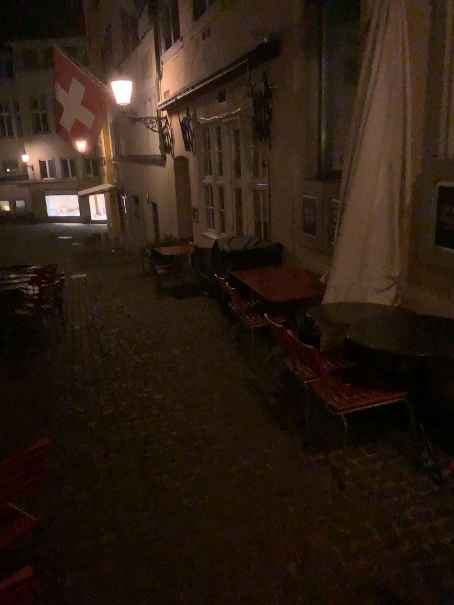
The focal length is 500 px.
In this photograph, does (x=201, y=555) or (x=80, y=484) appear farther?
(x=80, y=484)

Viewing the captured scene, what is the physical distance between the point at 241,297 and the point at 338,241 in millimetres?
1247

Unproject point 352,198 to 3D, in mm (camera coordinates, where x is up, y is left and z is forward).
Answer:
(714, -926, 3691)

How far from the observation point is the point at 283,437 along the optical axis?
324cm

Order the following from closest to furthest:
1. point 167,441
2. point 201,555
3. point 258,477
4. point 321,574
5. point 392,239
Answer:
point 321,574
point 201,555
point 258,477
point 167,441
point 392,239

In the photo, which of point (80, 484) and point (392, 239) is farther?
point (392, 239)

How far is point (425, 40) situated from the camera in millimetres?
3195

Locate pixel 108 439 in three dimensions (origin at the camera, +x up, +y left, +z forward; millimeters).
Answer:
(-983, 801, 3441)

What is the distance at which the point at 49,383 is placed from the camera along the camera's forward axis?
4570 millimetres

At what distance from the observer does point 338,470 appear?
2.76 metres

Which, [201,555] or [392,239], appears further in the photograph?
[392,239]

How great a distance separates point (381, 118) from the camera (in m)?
3.55

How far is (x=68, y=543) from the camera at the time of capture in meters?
2.36

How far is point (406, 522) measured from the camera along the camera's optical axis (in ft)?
7.55

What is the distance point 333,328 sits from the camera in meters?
3.29

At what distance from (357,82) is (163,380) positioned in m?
2.87

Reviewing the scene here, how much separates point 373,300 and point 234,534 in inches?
83.2

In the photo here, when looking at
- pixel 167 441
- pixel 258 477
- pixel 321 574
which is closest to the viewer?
pixel 321 574

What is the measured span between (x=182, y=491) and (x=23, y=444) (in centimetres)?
137

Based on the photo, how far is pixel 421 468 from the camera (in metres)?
2.73

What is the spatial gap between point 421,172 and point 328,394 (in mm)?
1714

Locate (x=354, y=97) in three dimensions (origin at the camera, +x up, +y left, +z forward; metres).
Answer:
(1.44, -0.93, 3.65)

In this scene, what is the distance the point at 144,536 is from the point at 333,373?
1437 mm
